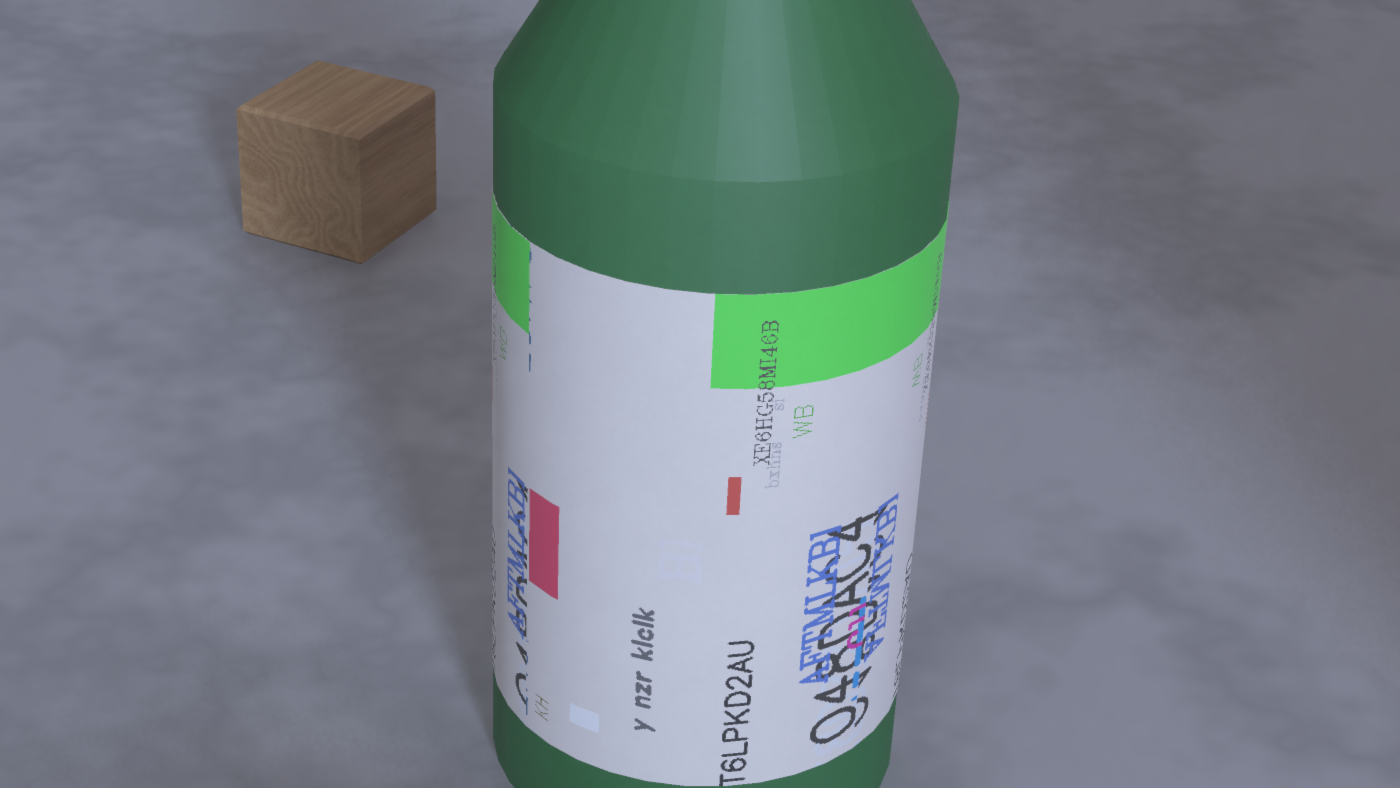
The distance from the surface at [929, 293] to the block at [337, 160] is 217 millimeters.
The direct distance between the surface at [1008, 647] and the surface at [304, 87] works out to 217 millimeters.
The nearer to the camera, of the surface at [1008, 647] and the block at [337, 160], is the surface at [1008, 647].
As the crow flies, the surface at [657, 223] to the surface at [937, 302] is 52 millimeters.
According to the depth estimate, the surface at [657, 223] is 313 millimeters from the camera.
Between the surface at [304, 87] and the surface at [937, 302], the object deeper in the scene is the surface at [304, 87].
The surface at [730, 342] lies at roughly 321 millimeters from the camera.
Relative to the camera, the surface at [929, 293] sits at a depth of 338 millimeters.
